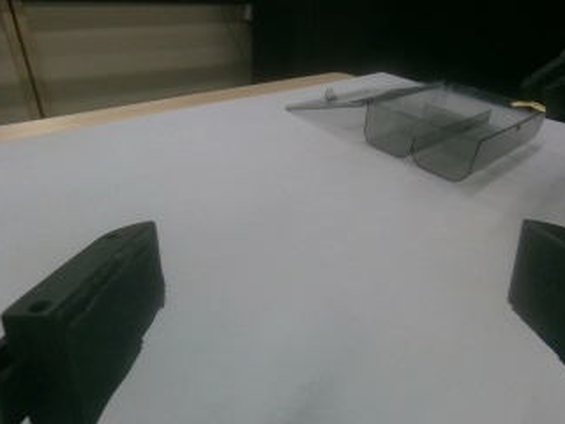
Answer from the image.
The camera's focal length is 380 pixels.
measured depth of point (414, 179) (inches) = 13.8
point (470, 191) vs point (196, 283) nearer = point (196, 283)
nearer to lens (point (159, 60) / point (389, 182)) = point (389, 182)
